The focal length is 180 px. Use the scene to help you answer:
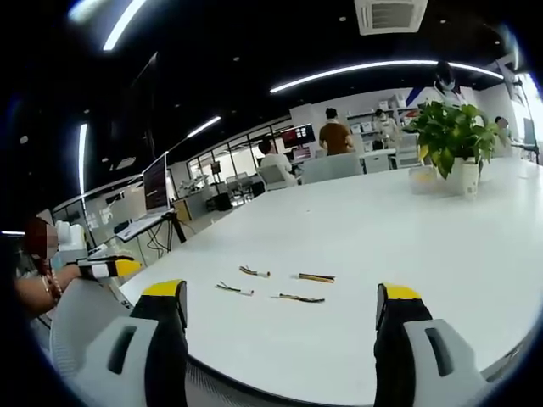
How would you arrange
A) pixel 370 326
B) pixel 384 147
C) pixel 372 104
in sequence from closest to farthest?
pixel 370 326, pixel 384 147, pixel 372 104

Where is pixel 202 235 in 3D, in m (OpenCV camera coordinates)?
(-0.334, 0.127, 0.749)

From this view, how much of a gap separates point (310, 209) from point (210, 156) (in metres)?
5.726

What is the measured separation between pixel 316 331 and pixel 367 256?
185mm

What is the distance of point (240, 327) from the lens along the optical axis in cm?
22.5

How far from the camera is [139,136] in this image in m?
3.296

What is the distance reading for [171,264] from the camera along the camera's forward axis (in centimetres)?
50.5

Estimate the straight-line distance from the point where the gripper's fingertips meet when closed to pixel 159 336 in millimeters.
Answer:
100

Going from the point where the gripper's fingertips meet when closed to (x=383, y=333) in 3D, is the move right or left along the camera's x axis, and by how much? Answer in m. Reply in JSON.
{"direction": "right", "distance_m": 0.040}

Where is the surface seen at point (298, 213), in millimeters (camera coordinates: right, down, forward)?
(81, 24, 689)

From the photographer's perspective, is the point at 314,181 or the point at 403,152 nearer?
the point at 314,181

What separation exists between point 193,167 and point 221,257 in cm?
601.0

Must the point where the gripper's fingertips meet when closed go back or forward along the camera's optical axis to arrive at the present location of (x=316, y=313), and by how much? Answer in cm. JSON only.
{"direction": "forward", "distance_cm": 9.4}

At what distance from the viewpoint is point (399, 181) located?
0.726 metres

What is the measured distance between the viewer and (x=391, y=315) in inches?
2.52

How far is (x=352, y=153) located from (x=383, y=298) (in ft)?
4.565

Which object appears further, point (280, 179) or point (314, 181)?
point (280, 179)

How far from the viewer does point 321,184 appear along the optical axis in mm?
1145

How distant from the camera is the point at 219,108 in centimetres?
404.6

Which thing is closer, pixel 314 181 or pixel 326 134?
pixel 314 181

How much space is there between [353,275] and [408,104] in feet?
21.237

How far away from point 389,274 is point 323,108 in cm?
605.5

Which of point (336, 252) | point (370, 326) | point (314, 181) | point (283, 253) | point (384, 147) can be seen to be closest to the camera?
point (370, 326)

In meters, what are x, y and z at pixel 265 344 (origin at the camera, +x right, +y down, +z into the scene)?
(-0.016, 0.183, 0.187)

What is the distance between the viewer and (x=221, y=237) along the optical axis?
0.648 m

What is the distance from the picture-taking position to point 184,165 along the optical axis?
5569 millimetres

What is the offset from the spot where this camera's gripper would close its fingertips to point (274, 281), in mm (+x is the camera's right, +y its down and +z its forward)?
(-16, 87, 196)
